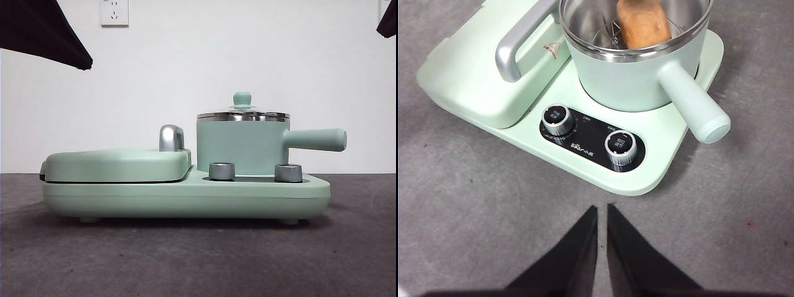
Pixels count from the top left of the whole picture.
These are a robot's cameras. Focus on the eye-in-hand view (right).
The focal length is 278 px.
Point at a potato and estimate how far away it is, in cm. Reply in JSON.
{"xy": [642, 22], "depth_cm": 28.4}
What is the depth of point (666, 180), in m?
0.34
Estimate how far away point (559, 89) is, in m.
0.36
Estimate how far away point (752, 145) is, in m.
0.34
